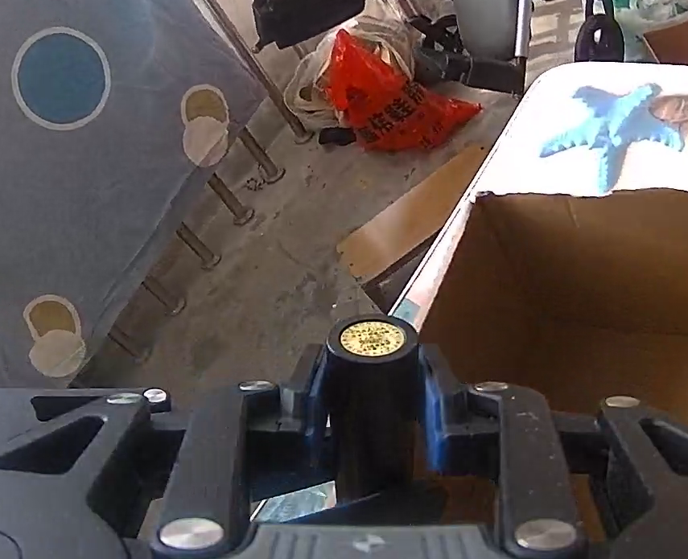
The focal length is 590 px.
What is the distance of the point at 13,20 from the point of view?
1.022 metres

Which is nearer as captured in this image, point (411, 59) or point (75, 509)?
point (75, 509)

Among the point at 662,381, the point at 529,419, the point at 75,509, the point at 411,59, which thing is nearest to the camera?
the point at 75,509

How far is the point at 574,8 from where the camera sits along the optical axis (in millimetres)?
1315

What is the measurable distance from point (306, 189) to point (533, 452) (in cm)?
146.8

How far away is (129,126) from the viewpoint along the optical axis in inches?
50.15

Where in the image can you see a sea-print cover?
(627, 129)

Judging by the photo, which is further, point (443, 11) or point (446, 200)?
point (443, 11)

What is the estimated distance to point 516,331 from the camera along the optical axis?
35.6 centimetres

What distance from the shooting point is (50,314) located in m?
1.218

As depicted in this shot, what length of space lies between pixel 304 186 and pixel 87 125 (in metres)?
0.575

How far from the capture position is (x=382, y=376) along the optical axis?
0.111m

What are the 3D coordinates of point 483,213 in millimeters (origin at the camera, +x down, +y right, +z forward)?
(-36, 76, 323)

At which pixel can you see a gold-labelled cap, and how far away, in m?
(372, 341), 0.116 m

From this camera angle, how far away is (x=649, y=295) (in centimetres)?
31.5

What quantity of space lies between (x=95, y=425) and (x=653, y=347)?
337 millimetres

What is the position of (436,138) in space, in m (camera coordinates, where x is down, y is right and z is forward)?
(-0.320, 0.211, 1.336)

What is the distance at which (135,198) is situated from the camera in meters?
1.324

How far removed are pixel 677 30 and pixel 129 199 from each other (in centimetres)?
125.3
